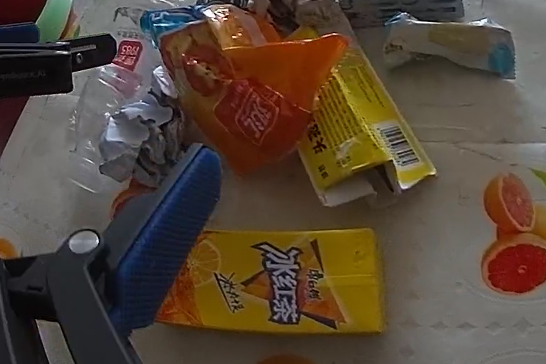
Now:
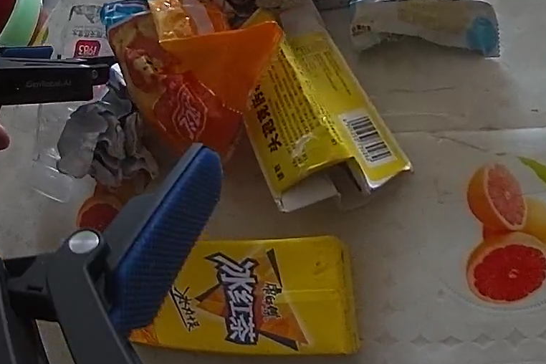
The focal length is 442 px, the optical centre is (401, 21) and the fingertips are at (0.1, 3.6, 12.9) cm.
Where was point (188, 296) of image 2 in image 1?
[233, 281]
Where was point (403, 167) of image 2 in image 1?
[429, 172]
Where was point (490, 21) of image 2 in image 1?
[508, 46]
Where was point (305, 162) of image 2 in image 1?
[349, 163]
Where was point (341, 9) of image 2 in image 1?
[372, 28]
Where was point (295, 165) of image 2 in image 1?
[339, 166]
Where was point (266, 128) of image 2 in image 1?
[311, 132]
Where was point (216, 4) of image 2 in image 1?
[261, 16]
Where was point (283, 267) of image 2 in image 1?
[325, 255]
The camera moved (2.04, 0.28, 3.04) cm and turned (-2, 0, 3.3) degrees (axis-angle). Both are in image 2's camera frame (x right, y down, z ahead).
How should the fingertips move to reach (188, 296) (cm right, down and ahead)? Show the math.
Same point in image 1: (233, 281)
Lens distortion: too large to triangulate
Estimated depth ≈ 15.2 cm
Right of the camera ≈ -9.5 cm
Down from the camera ≈ 12.3 cm
From the fingertips = (right, down, depth) − fingertips = (-9.5, 12.3, 15.2) − (0.1, 3.6, 12.9) = (-9.6, 8.7, 2.3) cm
Between the fingers? no
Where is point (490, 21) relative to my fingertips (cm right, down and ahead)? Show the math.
Same point in image 1: (508, 46)
Lens distortion: too large to triangulate
Estimated depth ≈ 27.5 cm
Right of the camera = (x − centre x) × depth / focal length = (490 − 401) × 27.5 / 442 = 5.5 cm
Down from the camera = (y − centre y) × depth / focal length = (21 − 21) × 27.5 / 442 = 0.0 cm
From the fingertips = (right, down, depth) − fingertips = (5.5, 0.0, 27.5) − (0.1, 3.6, 12.9) = (5.4, -3.6, 14.6) cm
Between the fingers? no
